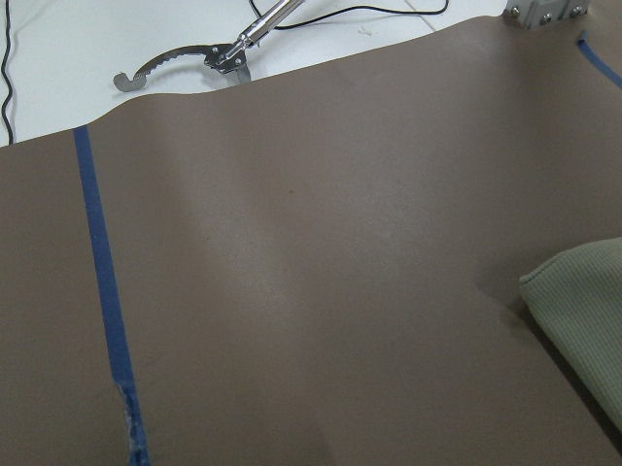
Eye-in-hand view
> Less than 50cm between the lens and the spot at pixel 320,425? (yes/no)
Yes
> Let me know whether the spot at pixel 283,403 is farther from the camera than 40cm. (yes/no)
No
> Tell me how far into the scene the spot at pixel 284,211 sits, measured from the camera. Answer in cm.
28.5cm.
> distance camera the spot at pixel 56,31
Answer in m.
It's 0.578m away.
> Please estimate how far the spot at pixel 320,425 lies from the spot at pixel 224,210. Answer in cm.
I get 14.1cm.
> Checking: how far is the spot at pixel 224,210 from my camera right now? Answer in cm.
Estimated at 28.6cm.
